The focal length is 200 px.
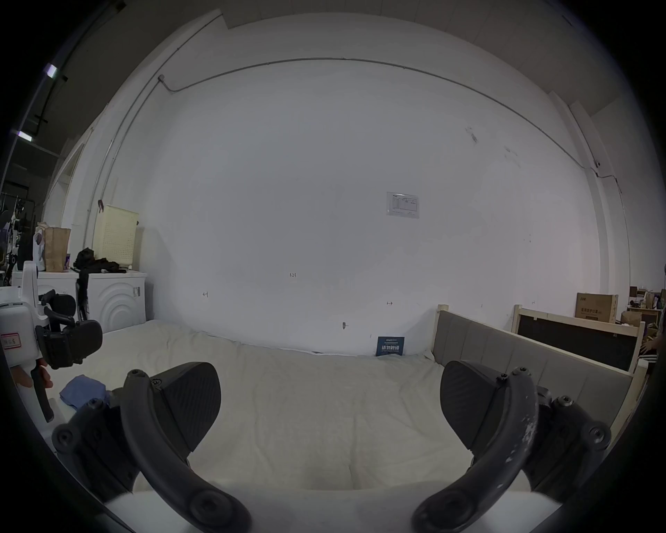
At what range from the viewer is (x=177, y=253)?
1208 millimetres

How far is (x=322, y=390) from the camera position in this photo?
2.269 ft

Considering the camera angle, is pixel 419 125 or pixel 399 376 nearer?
pixel 399 376

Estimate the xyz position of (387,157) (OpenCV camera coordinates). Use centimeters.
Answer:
(37.5, -76.3, 119.9)

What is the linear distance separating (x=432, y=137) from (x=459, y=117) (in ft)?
1.681

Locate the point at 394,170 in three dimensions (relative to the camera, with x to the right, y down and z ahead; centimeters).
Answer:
(41.9, -65.3, 119.7)

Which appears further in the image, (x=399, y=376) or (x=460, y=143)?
(x=460, y=143)

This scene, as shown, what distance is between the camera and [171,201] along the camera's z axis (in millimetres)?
1225

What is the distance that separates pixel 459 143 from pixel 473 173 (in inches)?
11.22

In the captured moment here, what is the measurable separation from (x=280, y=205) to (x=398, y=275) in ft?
2.849

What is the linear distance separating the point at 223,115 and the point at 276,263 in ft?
4.819

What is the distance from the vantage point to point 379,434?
43.8 centimetres

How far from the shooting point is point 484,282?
1.156 m

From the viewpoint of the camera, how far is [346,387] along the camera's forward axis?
72.5 cm

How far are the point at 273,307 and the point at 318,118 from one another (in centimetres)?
139.4

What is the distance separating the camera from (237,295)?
1183 mm

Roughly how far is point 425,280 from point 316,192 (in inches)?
35.14

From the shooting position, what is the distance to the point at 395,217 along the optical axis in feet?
3.899

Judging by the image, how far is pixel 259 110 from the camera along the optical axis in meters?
1.225

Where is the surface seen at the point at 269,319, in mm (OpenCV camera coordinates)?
(-404, 329, 1172)
